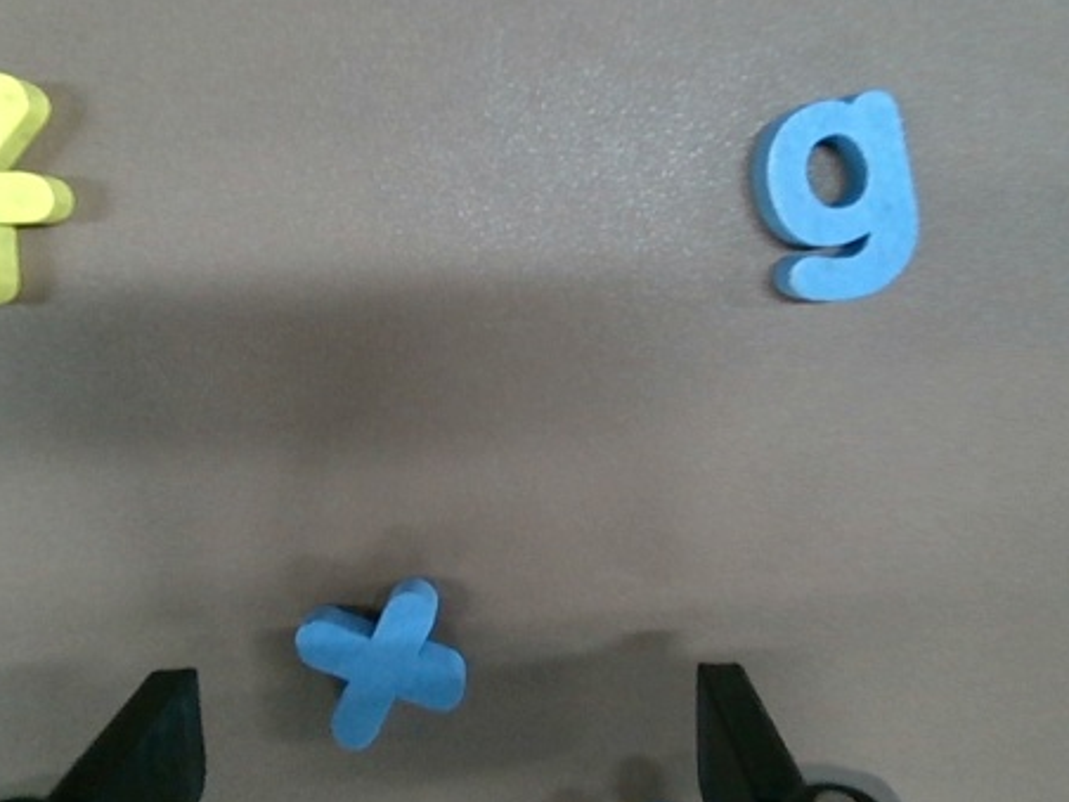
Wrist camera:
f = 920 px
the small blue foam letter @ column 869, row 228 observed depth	15 centimetres
